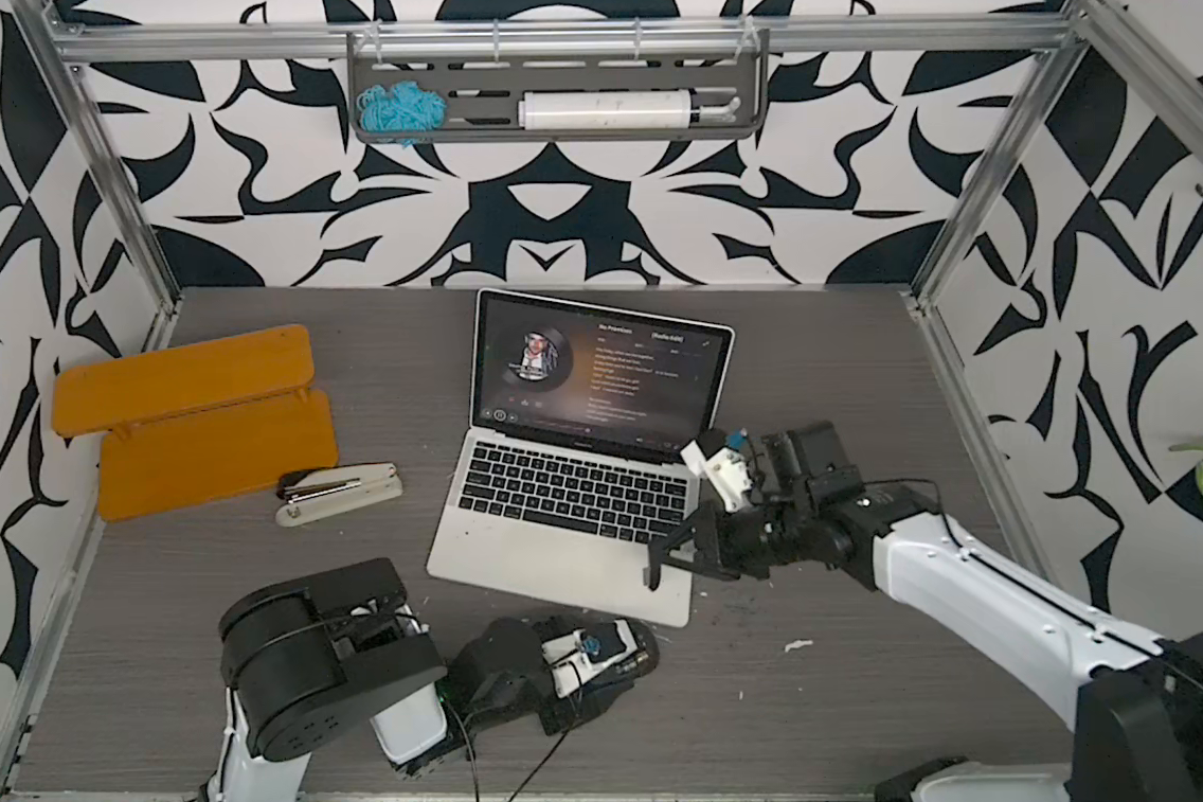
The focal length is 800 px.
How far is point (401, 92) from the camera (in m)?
0.926
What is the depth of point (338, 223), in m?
1.165
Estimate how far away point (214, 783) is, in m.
0.630
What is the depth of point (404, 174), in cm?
110.9
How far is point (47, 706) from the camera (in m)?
0.847
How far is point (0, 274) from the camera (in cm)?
87.6
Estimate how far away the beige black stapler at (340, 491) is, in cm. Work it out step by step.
Edges: (280, 499), (401, 483)
Actual size ≈ 14.8 cm
Size in pixels = √((401 − 280)² + (499 − 483)²) = 122 px
Depth = focal length × actual size / size in pixels = 800 × 14.8 / 122 = 97.0 cm
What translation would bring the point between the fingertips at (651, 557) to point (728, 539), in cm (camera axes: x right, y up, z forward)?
5.8, 3.5, -7.6
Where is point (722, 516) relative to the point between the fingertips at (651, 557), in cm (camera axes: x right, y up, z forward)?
5.4, 5.5, -6.9
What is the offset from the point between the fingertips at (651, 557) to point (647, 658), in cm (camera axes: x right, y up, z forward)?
0.0, -11.2, 2.4
